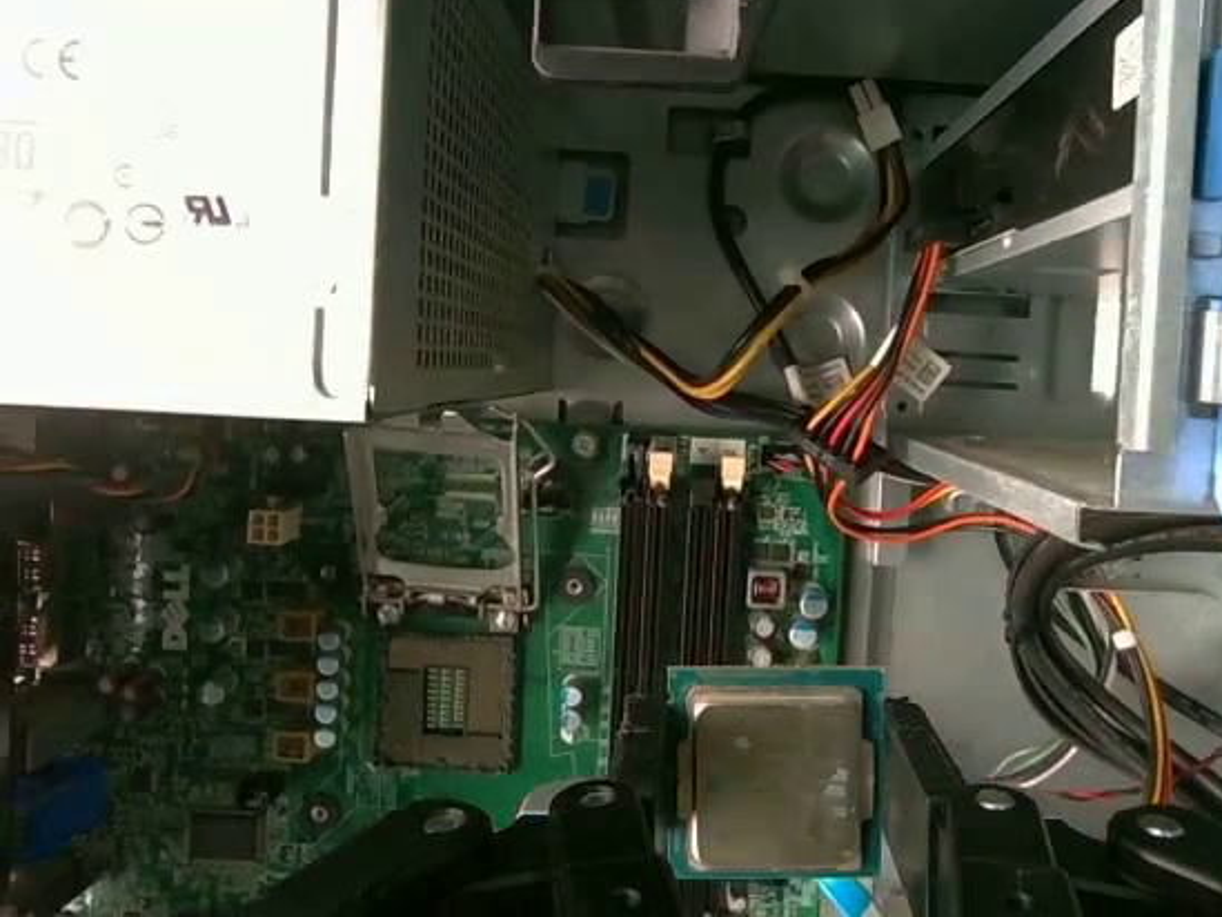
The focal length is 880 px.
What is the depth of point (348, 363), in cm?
12.3
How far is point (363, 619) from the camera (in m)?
0.265
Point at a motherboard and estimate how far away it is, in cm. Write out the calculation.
Position in the image: (368, 622)
Edge pixels: (48, 692), (841, 580)
Size in pixels = √((841 - 48)² + (692 - 580)²) = 801 px
True size ≈ 23.8 cm
Depth = focal length × true size / size in pixels = 880 × 23.8 / 801 = 26.1 cm
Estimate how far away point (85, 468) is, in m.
0.249
